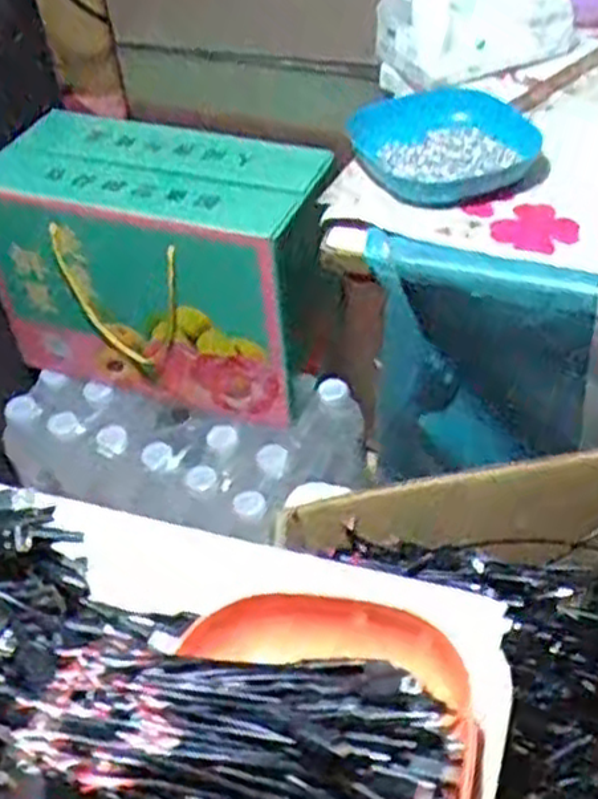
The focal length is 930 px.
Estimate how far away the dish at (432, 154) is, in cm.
74.6
